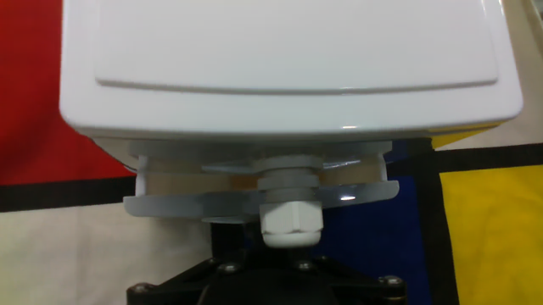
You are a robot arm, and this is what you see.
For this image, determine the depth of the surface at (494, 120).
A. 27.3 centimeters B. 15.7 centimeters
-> B.
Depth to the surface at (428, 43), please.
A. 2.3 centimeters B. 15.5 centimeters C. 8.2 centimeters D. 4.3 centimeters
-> B.
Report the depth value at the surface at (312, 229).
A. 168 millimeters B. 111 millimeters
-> A.
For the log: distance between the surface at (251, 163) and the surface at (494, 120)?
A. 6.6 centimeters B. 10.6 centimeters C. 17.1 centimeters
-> B.
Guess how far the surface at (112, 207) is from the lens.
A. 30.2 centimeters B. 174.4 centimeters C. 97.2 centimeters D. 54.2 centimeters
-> A.
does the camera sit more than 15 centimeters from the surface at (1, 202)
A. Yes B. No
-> A.
